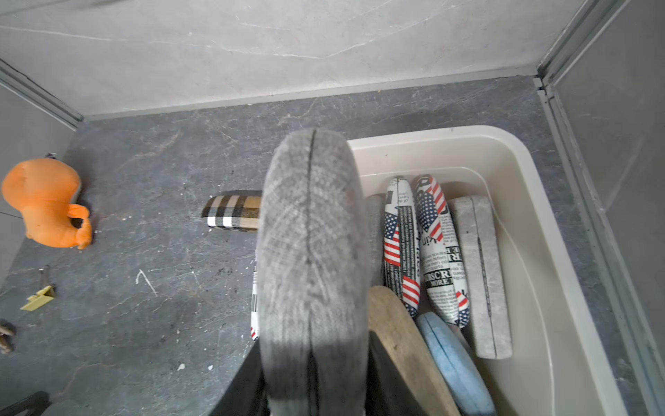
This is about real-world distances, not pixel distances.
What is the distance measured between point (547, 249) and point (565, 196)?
265 millimetres

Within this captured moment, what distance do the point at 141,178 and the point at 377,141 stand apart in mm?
548

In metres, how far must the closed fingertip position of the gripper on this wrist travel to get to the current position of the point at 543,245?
0.21

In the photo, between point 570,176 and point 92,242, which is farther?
point 92,242

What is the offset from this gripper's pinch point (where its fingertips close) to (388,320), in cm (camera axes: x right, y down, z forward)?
(6.1, 4.3, 11.3)

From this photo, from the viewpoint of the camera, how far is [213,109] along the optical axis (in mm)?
568

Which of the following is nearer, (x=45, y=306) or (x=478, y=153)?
(x=478, y=153)

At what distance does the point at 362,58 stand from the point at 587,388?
1.700ft

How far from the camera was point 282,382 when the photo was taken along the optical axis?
2.43 inches

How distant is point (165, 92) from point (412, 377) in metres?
0.73

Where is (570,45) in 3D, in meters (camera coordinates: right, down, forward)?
(0.443, -0.268, 0.411)

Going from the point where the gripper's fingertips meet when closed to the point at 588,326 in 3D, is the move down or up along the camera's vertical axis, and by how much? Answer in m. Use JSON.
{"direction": "down", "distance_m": 0.030}

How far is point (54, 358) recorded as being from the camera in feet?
1.40

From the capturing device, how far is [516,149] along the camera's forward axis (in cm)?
22.4

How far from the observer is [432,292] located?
257 millimetres

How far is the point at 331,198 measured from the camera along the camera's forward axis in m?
0.07

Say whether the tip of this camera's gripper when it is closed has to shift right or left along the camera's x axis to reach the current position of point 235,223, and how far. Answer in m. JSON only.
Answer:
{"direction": "left", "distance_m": 0.150}

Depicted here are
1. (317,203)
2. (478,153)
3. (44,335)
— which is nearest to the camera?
(317,203)

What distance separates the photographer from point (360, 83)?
0.51 m

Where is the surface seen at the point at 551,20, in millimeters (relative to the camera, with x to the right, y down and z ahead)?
(390, -293, 391)

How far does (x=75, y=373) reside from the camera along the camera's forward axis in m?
0.41

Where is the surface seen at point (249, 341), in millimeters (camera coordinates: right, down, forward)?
(-113, 200, 375)

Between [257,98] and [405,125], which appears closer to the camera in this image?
[405,125]

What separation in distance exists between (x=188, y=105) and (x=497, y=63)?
700mm

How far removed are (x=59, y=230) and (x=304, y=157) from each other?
67.4cm

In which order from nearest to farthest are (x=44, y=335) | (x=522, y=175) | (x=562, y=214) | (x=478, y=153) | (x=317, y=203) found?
(x=317, y=203), (x=522, y=175), (x=478, y=153), (x=562, y=214), (x=44, y=335)

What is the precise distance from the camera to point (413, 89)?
48.3 centimetres
